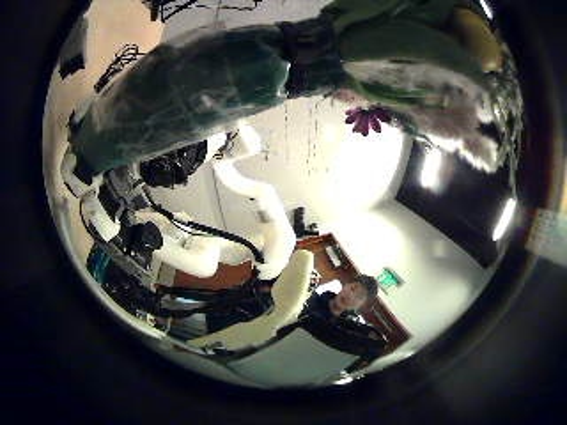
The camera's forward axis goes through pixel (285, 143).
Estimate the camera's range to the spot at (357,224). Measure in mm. 1498 millimeters.
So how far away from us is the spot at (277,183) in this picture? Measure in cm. 119.5 centimeters.
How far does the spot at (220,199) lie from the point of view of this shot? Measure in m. 1.140 meters.
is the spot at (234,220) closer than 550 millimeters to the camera Nope.
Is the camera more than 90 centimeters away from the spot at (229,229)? Yep.
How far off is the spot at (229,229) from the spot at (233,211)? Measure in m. 0.268 meters.
